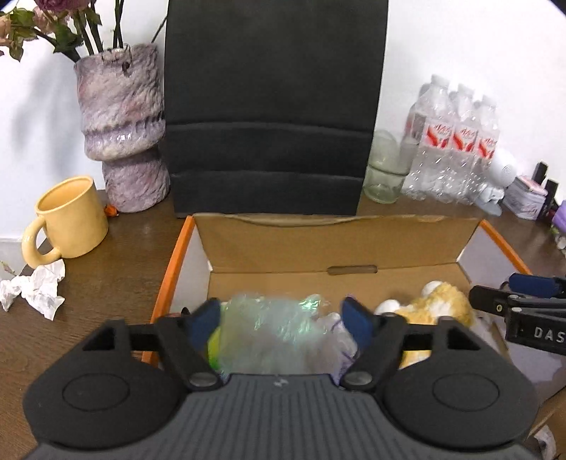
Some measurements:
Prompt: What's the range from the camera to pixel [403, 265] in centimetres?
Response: About 29.1 cm

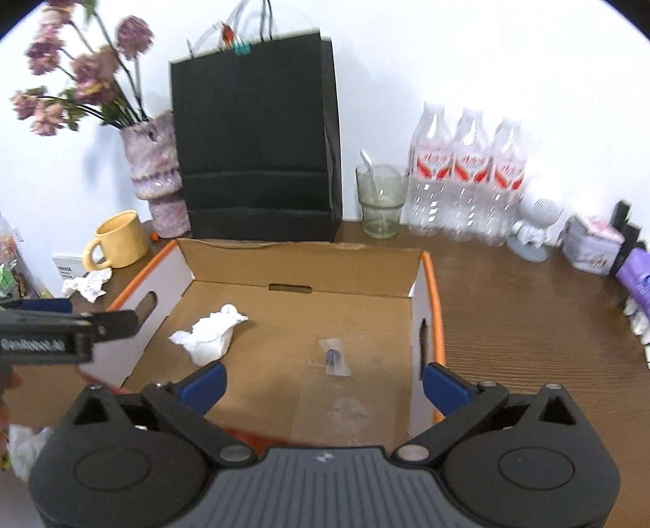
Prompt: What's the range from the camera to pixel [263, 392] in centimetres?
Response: About 28.3 cm

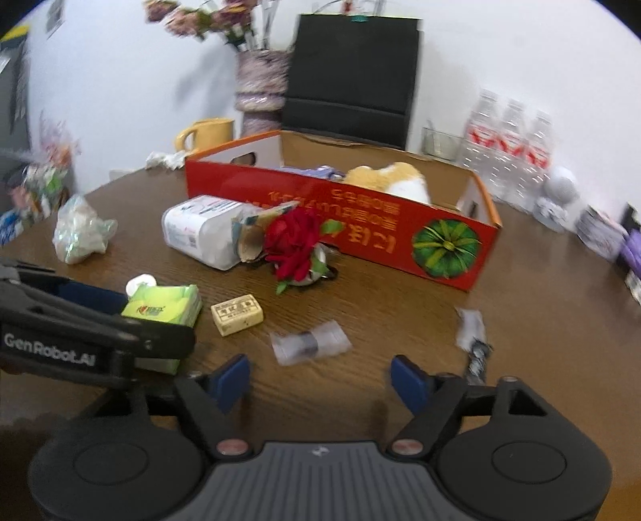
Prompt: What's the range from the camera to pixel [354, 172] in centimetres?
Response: About 34.9 cm

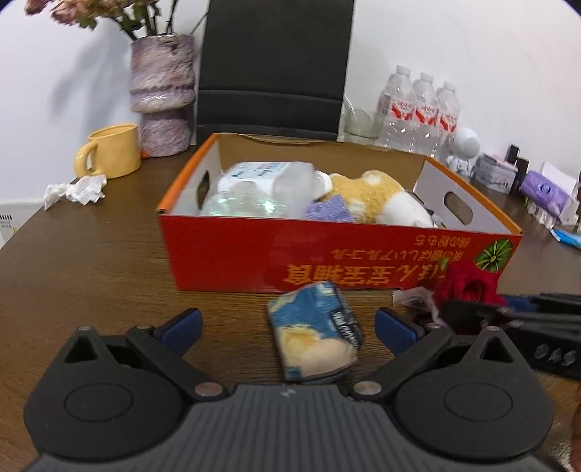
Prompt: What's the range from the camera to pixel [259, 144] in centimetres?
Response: About 36.3 cm

